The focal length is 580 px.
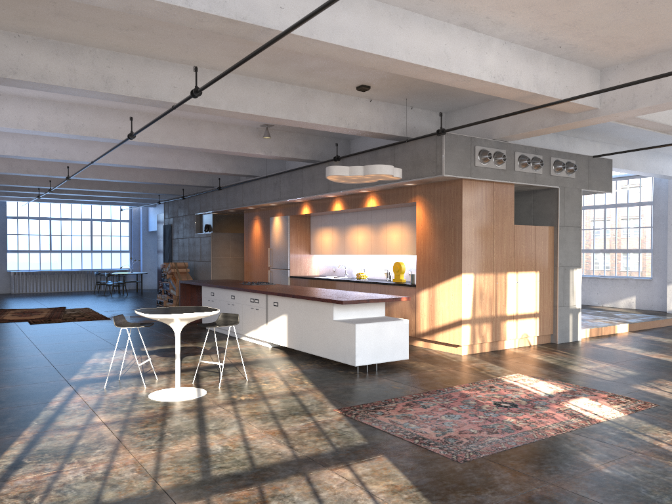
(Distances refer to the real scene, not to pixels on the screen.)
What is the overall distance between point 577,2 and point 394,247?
6.16 metres

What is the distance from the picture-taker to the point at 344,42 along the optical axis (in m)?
5.29

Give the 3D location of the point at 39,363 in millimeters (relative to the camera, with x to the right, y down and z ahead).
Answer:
(-4614, 1413, 8337)

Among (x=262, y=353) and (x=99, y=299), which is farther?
(x=99, y=299)

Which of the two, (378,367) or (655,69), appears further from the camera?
(378,367)

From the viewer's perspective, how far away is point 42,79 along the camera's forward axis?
254 inches

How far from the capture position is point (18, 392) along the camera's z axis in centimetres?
661

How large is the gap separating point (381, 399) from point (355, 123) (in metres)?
4.48

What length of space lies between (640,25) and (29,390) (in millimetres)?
7846

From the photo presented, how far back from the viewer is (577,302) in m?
10.4

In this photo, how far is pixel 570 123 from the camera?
794 cm

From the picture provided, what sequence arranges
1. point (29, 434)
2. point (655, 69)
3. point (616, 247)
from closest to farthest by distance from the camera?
point (29, 434)
point (655, 69)
point (616, 247)

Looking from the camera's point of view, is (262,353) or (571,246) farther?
(571,246)

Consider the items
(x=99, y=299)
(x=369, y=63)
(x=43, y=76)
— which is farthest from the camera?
(x=99, y=299)

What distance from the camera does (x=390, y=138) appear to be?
31.3 feet

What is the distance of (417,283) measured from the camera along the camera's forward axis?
972cm

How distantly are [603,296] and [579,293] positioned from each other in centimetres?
742

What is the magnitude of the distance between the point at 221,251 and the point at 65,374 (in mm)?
8896

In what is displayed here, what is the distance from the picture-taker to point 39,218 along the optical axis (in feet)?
76.0

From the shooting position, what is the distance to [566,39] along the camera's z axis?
648 centimetres

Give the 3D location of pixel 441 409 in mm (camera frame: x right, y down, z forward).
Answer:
(809, 1455, 5826)

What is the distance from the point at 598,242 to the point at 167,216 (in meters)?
13.7

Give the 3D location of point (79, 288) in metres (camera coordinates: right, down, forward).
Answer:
(-11.50, 0.97, 23.73)
